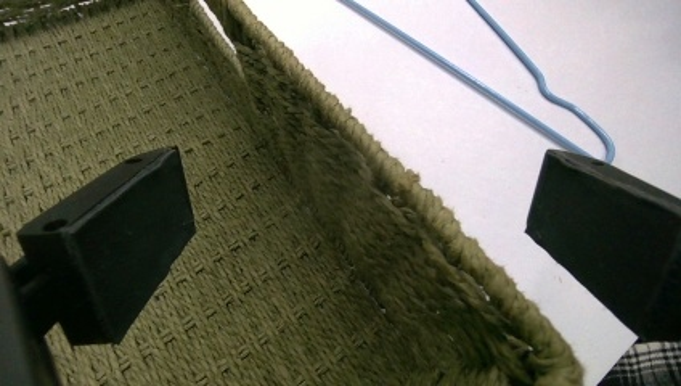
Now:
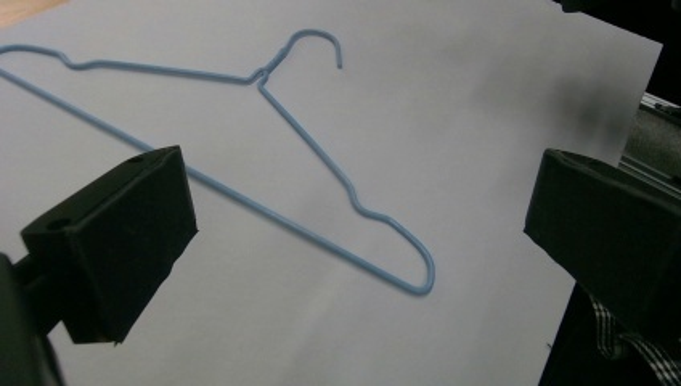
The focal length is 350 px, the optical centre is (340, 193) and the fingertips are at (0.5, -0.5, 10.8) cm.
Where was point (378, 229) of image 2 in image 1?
[563, 113]
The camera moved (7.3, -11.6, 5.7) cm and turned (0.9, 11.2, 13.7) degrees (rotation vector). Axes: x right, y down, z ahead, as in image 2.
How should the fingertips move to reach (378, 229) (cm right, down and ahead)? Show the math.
Match in image 1: (563, 113)
Lens distortion: small
Without the rotation = (563, 113) rotated by (-0.9, -11.2, -13.7) degrees = (455, 88)
Parallax in y = 88 - 229 = -141 px
Pixels from centre = 88 - 193 = -105 px
Depth = (focal length * move down - pixels from centre * move ahead) / parallax = (350 * (-11.6) - (-105) * 5.7) / (-141) = (-4060 - (-598.5)) / (-141) = -3461.5 / (-141) = 24.5 cm
Right of the camera = (x - centre x) * depth / focal length = (378 - 340) * 24.5 / 350 = 2.7 cm
Down from the camera = (y - centre y) * depth / focal length = (229 - 193) * 24.5 / 350 = 2.5 cm
From the fingertips = (right, down, depth) - fingertips = (2.7, 2.5, 24.5) - (0.5, -0.5, 10.8) = (2.2, 3.0, 13.7) cm
Between the fingers? no
